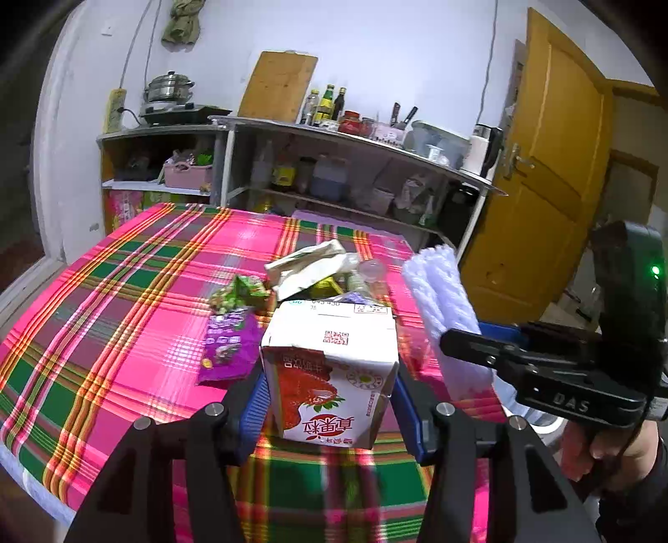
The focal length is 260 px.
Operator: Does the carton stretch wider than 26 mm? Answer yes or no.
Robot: yes
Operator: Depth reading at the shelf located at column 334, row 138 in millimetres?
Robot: 825
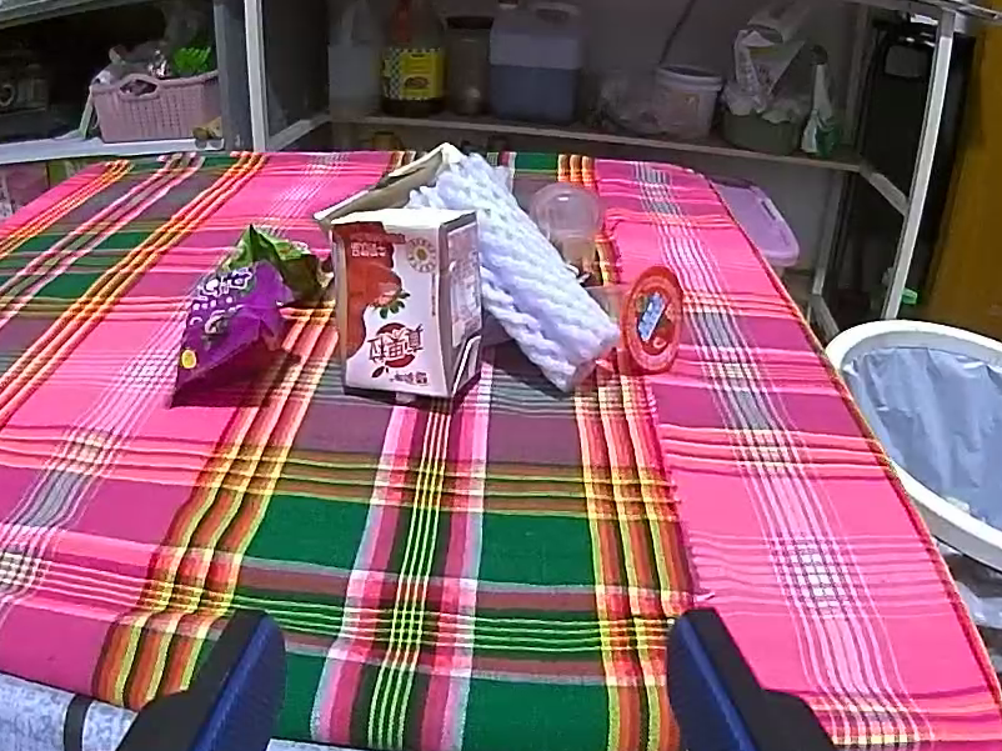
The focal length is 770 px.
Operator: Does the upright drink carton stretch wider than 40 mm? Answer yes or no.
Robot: yes
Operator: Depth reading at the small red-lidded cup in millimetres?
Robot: 338
